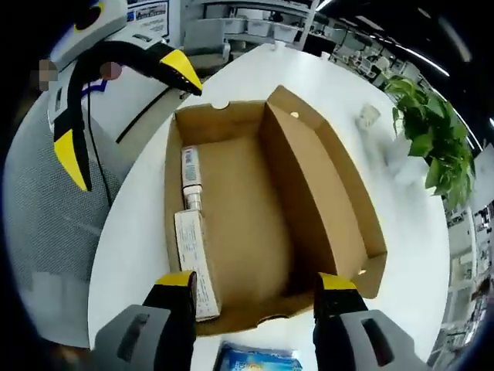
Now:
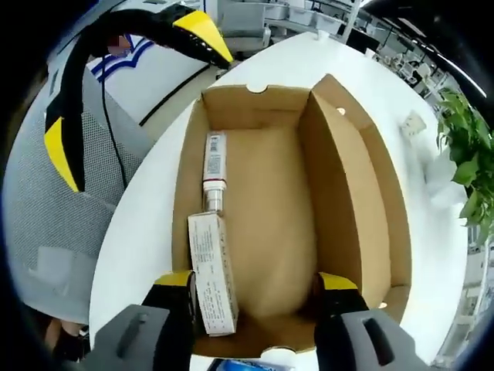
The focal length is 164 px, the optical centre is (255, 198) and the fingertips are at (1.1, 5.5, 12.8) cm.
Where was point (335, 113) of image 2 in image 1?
[289, 118]
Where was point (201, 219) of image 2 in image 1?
[185, 214]
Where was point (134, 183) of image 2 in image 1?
[119, 199]
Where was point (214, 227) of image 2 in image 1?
[196, 222]
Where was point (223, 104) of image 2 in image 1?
[193, 122]
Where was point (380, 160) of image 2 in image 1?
[336, 152]
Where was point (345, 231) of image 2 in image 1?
[312, 219]
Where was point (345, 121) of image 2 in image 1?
[299, 124]
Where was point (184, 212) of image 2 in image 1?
[170, 214]
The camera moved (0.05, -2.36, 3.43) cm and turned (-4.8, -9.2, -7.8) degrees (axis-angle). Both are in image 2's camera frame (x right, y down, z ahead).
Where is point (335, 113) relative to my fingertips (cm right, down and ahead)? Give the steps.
In image 1: (289, 118)
Lens distortion: too large to triangulate
Depth by eye ≈ 19.5 cm
Right of the camera ≈ 11.7 cm
Down from the camera ≈ -12.6 cm
From the fingertips = (right, down, depth) - fingertips = (11.7, -12.6, 19.5) - (1.1, 5.5, 12.8) = (10.6, -18.1, 6.7) cm
Would closing now pinch that exact spot? no
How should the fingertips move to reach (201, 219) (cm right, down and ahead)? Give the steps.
In image 1: (185, 214)
Lens distortion: small
Without the rotation = (185, 214) rotated by (4.8, 9.2, 7.8) degrees = (214, 192)
Parallax in y = 192 - 219 = -27 px
Pixels from centre = 192 - 198 = -6 px
Depth = (focal length · move down - pixels from centre · move ahead) / parallax = (164 · (-2.36) - (-6) · 3.43) / (-27) = (-387.04 - (-20.58)) / (-27) = -366.46 / (-27) = 13.6 cm
Right of the camera ≈ -4.7 cm
Down from the camera ≈ 1.7 cm
From the fingertips = (right, down, depth) - fingertips = (-4.7, 1.7, 13.6) - (1.1, 5.5, 12.8) = (-5.8, -3.8, 0.8) cm
Would closing now pinch that exact spot? no
